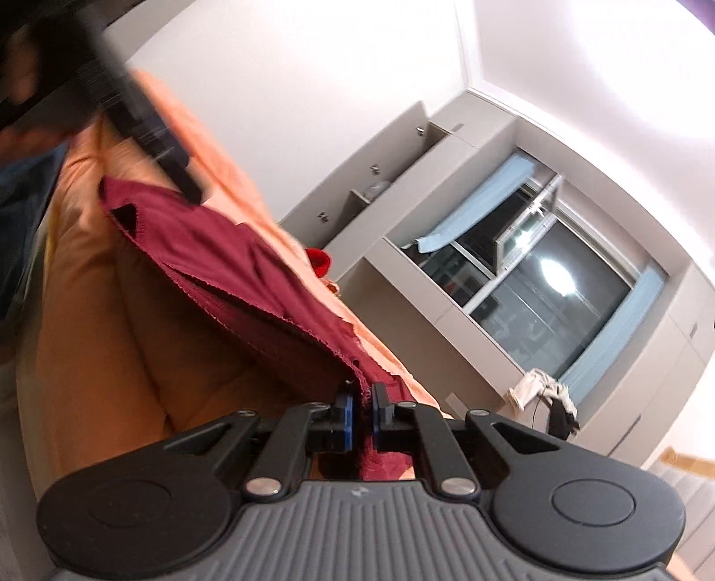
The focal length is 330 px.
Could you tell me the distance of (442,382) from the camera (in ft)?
7.73

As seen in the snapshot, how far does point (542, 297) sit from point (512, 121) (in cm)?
153.5

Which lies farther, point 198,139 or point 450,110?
point 450,110

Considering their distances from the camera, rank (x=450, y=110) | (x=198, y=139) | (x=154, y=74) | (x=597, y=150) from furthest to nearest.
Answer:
(x=450, y=110) → (x=597, y=150) → (x=154, y=74) → (x=198, y=139)

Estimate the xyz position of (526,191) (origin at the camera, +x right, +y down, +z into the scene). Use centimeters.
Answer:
(148.8, -111.9, 261.2)

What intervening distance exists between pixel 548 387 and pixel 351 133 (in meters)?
2.13

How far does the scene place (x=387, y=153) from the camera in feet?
7.92

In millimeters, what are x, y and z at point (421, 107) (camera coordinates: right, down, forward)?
(465, -1651, 2247)

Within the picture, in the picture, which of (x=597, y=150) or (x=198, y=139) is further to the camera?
(x=597, y=150)

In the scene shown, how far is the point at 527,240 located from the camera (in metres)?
2.55

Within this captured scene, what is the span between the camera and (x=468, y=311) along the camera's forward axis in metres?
2.60

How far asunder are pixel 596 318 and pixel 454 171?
70.52 inches

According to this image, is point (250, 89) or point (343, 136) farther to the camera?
point (343, 136)

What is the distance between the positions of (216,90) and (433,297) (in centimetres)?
175.7

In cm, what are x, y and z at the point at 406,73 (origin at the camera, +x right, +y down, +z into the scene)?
(31.8, -174.1, 192.0)

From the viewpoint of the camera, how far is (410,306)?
2.55 metres

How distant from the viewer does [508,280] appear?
8.873ft

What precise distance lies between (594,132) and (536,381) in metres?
1.94

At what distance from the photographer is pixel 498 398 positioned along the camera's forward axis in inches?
85.88

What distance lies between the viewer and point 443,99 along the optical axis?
7.623 feet

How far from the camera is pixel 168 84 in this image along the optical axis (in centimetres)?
110.7

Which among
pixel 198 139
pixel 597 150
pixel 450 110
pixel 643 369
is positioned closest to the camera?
pixel 198 139

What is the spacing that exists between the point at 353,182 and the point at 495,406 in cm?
198.9
